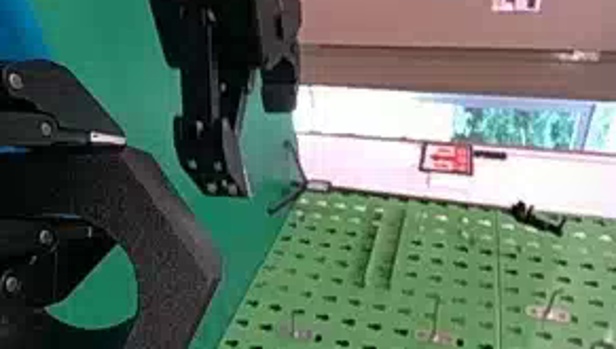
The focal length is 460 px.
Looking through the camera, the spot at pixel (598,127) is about 94 in away.
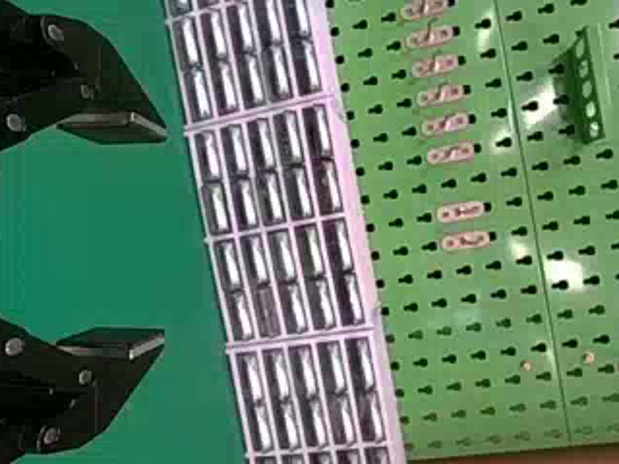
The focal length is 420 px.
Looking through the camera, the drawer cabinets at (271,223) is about 24 in away.
